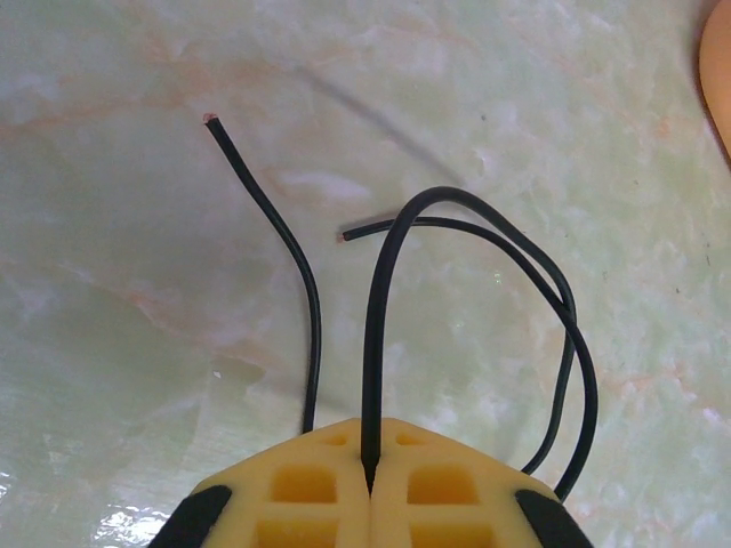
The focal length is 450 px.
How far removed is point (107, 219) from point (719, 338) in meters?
0.284

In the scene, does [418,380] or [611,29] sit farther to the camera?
[611,29]

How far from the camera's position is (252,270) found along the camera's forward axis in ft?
0.440

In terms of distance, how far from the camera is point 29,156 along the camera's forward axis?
111 millimetres

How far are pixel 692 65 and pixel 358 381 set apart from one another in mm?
231

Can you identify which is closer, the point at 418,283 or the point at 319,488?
the point at 319,488

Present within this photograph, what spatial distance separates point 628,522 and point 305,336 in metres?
0.181

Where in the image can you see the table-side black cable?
[371,343]

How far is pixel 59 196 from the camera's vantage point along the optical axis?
114 mm

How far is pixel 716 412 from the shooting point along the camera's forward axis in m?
0.233

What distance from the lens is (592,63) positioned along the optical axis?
19.4 centimetres

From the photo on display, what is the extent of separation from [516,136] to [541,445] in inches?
4.92

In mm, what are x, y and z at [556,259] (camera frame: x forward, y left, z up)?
(185, -79, 6)

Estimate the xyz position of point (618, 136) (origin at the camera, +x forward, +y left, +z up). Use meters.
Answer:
(0.201, -0.114, 0.062)

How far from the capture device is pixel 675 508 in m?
0.219

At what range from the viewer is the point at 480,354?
16.9cm

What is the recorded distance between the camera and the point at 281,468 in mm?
66

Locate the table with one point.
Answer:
(137, 228)

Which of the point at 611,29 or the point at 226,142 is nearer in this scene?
the point at 226,142
